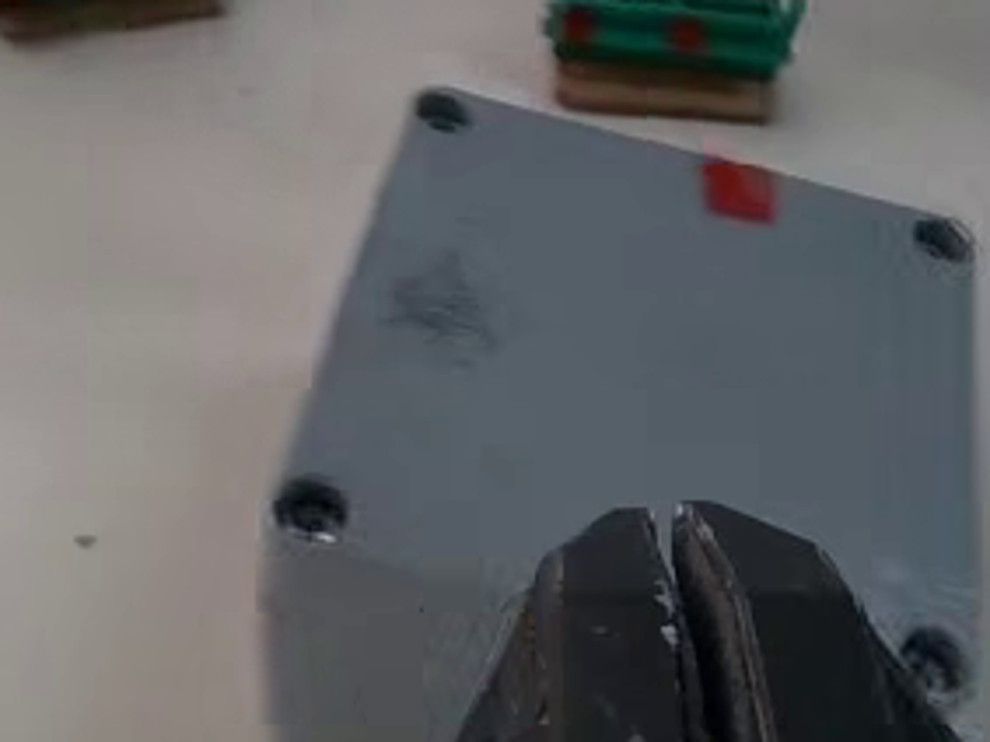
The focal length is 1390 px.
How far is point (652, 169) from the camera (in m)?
0.178
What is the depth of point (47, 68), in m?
0.246
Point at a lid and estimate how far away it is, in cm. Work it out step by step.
Location: (652, 348)
Edge pixels: (292, 434), (974, 434)
Apparent size = 974 - 292 = 682 px
True size ~ 7.8 cm
Depth = focal length * true size / apparent size = 1390 * 7.8 / 682 = 15.9 cm
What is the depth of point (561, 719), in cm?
6.9
